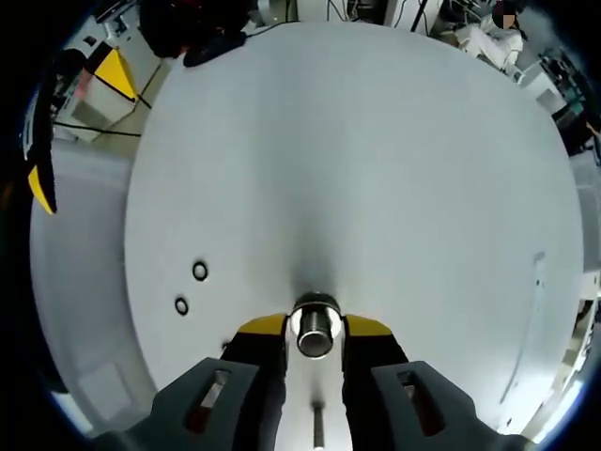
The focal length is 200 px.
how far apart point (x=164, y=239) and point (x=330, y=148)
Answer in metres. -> 0.185 metres
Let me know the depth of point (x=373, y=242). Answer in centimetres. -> 15.6 centimetres
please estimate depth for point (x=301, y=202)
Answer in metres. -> 0.163 metres
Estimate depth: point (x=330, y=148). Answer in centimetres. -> 16.7 centimetres
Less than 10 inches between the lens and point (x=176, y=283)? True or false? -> true
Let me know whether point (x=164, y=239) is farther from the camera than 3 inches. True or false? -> true
